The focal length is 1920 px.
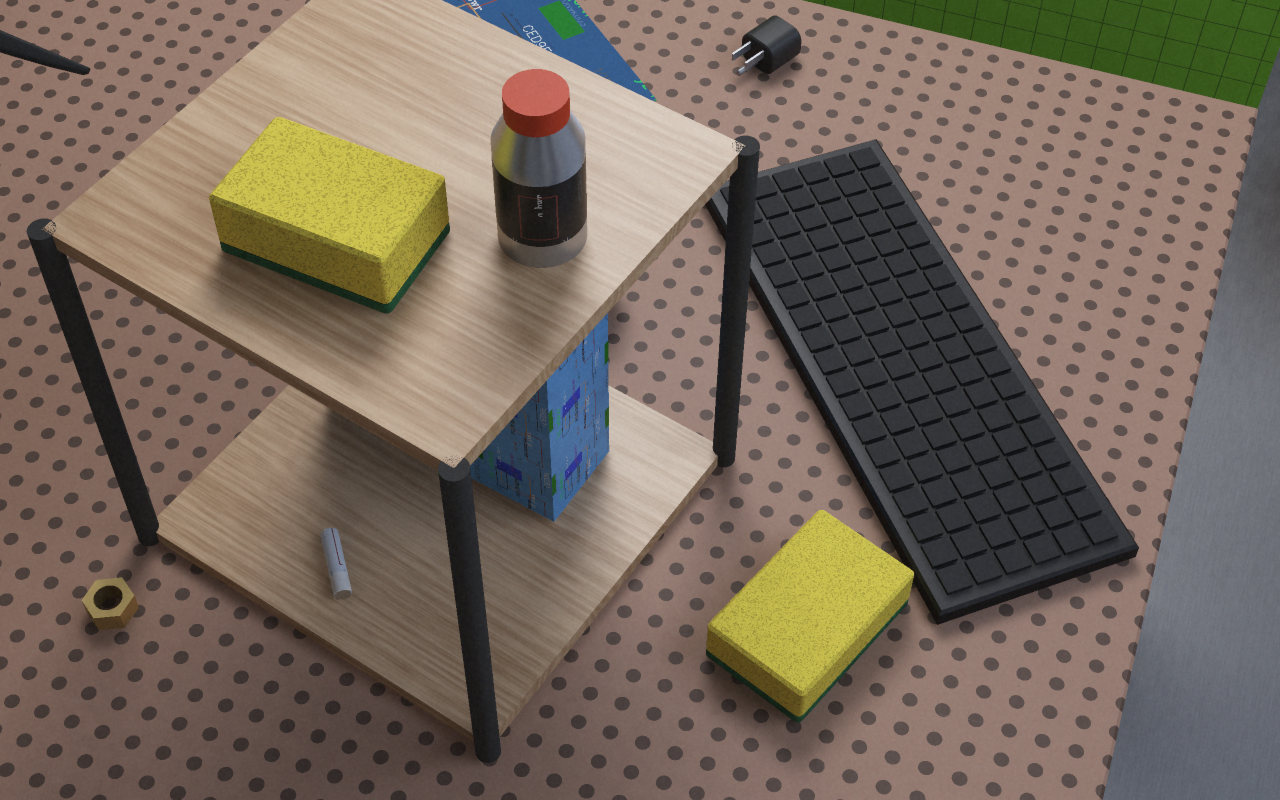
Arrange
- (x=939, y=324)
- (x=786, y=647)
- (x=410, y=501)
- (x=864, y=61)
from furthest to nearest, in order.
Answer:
1. (x=864, y=61)
2. (x=939, y=324)
3. (x=410, y=501)
4. (x=786, y=647)

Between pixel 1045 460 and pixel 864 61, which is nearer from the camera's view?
pixel 1045 460

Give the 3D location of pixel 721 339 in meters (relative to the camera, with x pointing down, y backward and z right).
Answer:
(-0.034, -1.079, 0.046)

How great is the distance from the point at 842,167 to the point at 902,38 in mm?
158

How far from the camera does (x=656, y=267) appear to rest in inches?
49.97

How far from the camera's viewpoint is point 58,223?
0.927 m

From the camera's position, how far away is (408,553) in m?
1.120

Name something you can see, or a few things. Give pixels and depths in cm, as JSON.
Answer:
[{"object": "bottle", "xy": [539, 171], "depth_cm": 86.1}, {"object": "sponge", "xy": [808, 615], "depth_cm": 107.0}]

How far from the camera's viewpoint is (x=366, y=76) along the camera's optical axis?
3.250ft

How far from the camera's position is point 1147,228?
129.3cm

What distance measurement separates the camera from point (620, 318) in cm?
124.2

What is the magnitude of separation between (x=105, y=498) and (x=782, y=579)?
409 millimetres

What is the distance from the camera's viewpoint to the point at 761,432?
3.897 feet

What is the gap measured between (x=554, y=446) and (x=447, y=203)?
19.2cm

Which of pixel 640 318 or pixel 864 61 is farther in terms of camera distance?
pixel 864 61

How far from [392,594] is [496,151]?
33.4 cm

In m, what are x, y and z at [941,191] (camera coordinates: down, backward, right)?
(-0.142, -1.313, 0.206)

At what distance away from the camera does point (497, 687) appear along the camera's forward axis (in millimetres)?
1067
